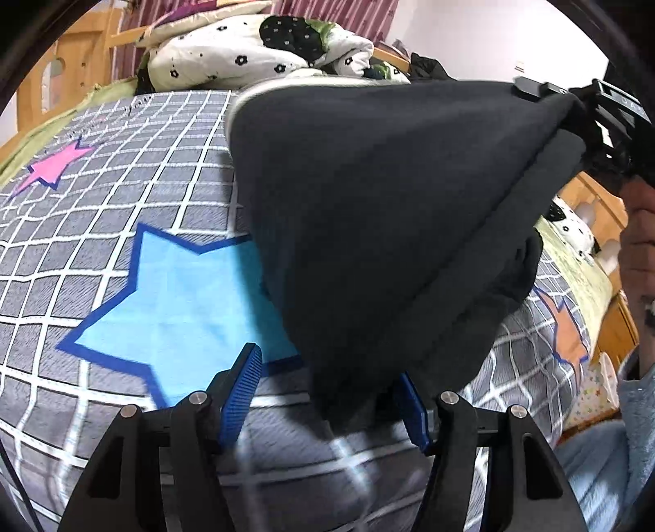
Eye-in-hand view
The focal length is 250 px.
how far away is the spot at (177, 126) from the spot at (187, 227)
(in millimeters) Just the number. 249
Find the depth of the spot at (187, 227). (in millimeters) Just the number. 159
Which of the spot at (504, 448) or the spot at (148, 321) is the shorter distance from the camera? spot at (504, 448)
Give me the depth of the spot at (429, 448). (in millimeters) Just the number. 61
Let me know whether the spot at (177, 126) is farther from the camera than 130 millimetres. yes
